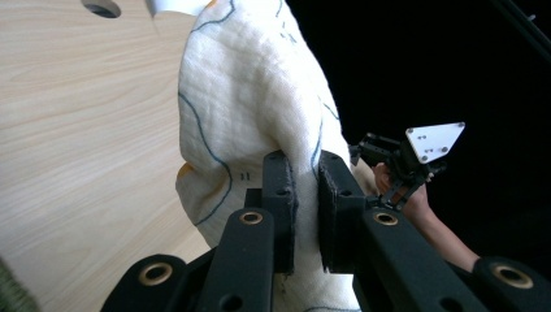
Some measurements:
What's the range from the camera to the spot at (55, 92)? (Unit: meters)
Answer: 0.293 meters
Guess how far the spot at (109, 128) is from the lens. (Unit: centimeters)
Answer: 30.7 centimeters
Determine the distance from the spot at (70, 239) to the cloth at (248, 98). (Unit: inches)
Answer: 8.8 inches
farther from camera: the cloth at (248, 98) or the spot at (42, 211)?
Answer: the spot at (42, 211)
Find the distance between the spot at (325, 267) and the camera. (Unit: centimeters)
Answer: 8.8 centimeters
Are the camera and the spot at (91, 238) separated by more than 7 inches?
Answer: yes
